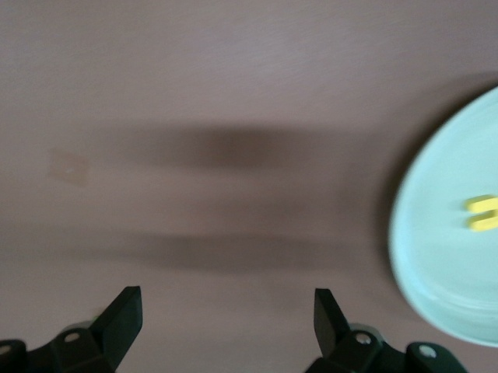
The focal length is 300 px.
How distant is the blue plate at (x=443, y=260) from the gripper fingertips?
167 mm.
